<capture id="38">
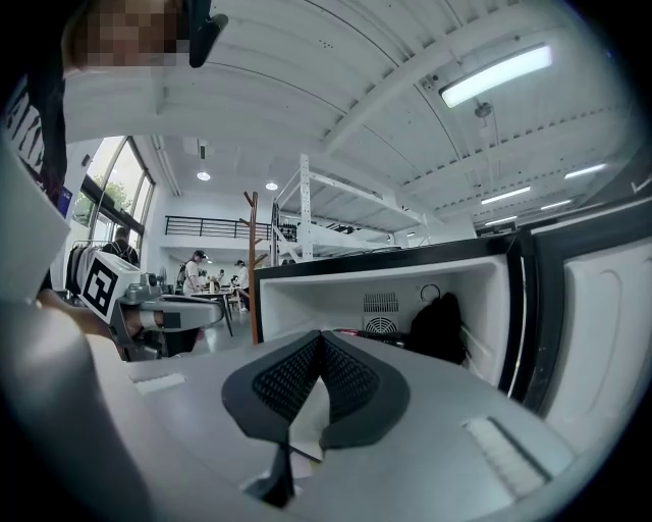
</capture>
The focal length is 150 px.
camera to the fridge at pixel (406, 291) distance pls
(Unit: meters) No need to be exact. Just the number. 0.3
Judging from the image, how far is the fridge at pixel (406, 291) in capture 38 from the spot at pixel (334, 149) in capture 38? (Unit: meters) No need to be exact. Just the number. 1.9
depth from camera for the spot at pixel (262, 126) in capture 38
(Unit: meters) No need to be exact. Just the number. 1.3
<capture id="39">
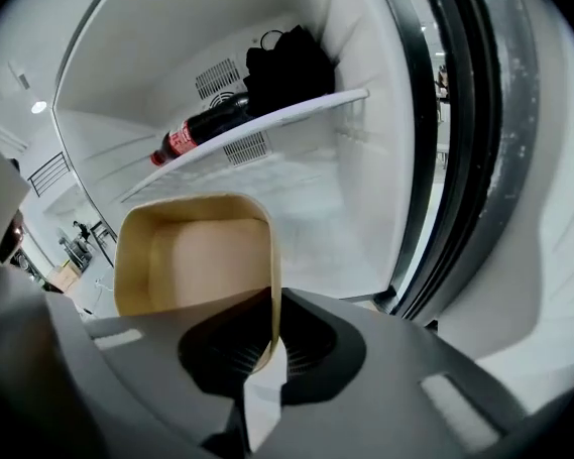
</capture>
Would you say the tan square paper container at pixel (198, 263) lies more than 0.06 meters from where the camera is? Yes
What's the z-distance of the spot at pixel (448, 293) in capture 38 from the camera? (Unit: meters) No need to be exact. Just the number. 0.3
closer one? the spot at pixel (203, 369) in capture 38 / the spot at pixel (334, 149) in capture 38 spot at pixel (203, 369) in capture 38
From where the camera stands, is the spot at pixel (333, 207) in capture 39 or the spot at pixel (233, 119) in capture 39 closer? spot at pixel (233, 119) in capture 39
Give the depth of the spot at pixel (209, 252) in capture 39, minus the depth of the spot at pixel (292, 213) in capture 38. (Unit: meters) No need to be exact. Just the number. -1.3
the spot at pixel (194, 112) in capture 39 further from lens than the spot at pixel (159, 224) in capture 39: Yes
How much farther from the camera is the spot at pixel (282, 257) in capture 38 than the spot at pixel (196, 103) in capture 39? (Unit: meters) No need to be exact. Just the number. 1.1
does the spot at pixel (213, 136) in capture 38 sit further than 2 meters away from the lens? No
